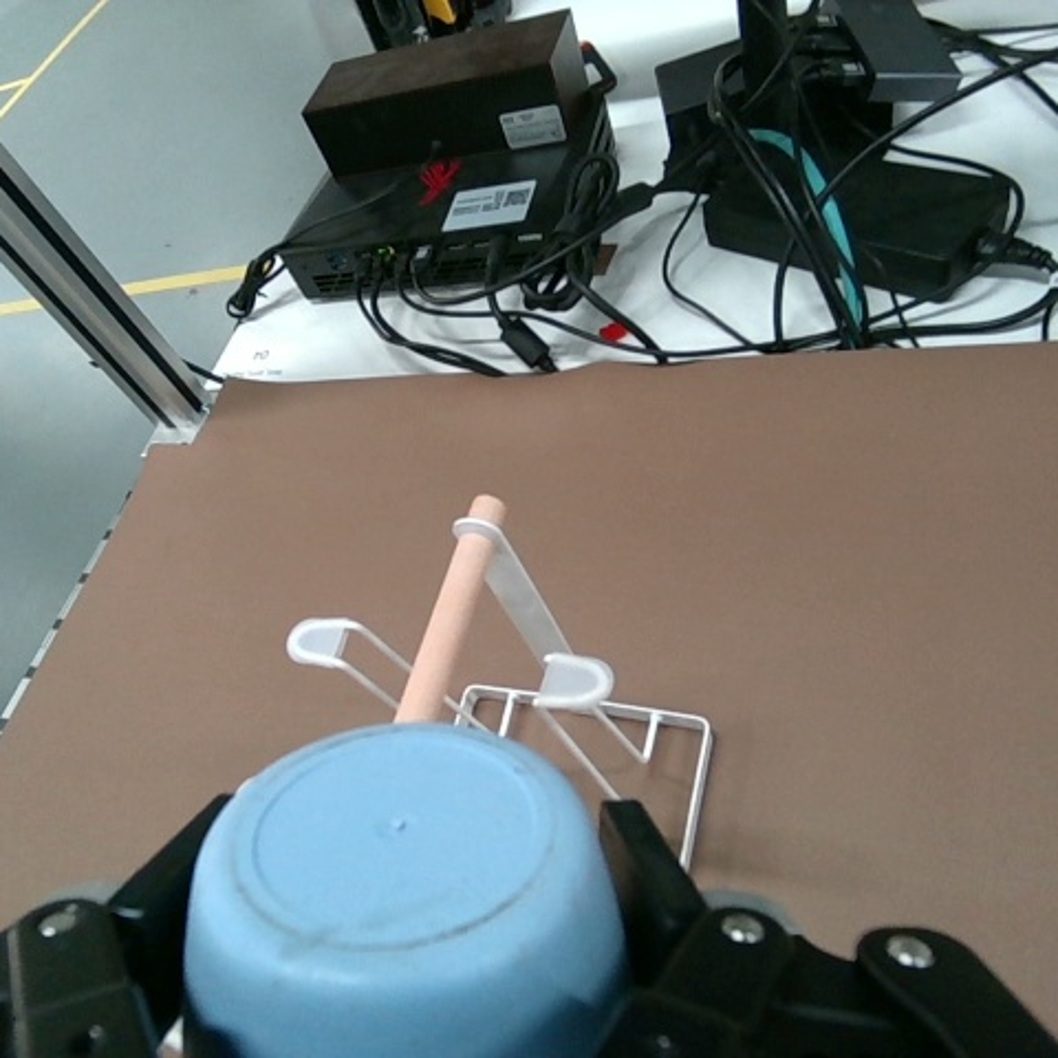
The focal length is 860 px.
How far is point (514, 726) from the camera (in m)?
0.45
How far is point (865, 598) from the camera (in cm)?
43.1
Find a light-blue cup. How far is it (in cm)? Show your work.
Pixel: (404, 891)
Endpoints: (192, 891), (611, 891)
Size in pixels = 611 - 192 = 419 px
Real size: about 6.0 cm
Distance = focal length * real size / size in pixels = 860 * 6.0 / 419 = 12.3 cm
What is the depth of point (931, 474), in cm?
45.8
